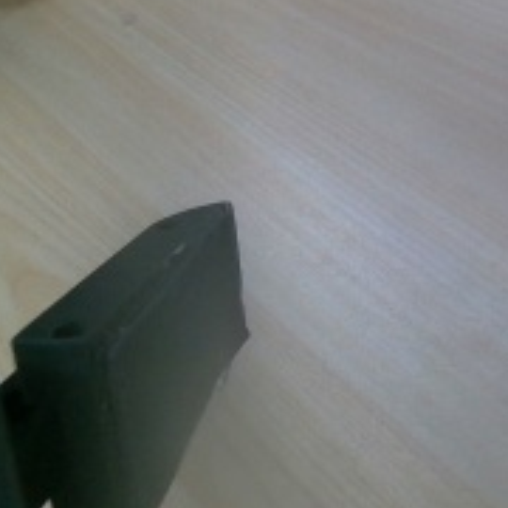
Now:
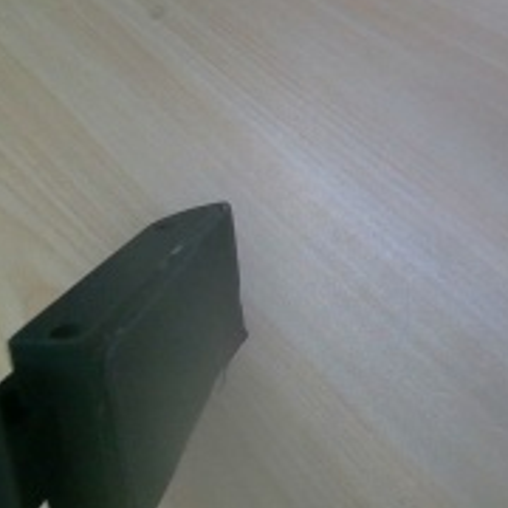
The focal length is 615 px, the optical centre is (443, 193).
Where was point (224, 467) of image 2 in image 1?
[205, 419]
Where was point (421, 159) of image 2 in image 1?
[378, 139]
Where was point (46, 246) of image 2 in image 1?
[31, 235]
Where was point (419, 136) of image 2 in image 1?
[375, 120]
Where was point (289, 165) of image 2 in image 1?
[257, 150]
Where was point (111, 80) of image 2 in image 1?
[87, 82]
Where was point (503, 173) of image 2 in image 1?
[453, 148]
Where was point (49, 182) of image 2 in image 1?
[32, 177]
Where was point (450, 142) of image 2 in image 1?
[404, 123]
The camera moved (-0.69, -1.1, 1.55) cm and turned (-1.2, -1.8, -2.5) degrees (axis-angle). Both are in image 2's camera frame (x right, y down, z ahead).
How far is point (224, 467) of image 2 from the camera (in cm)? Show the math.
In image 1: (205, 419)
Lens distortion: small
Without the rotation = (205, 419) rotated by (1.2, 1.8, 2.5) degrees = (219, 392)
Disparity in y = 392 − 467 = -75 px
Pixels from centre = 392 − 193 = 199 px
Depth = (focal length × move down − pixels from centre × move ahead) / disparity = (615 × (-1.1) − 199 × 1.55) / (-75) = (-676.5 − 308.45) / (-75) = -984.95 / (-75) = 13.1 cm
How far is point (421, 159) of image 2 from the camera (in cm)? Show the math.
In image 1: (378, 139)
Lens distortion: small
Without the rotation = (378, 139) rotated by (1.2, 1.8, 2.5) degrees = (400, 124)
Disparity in y = 124 − 159 = -35 px
Pixels from centre = 124 − 193 = -69 px
Depth = (focal length × move down − pixels from centre × move ahead) / disparity = (615 × (-1.1) − (-69) × 1.55) / (-35) = (-676.5 − (-106.95)) / (-35) = -569.55 / (-35) = 16.3 cm
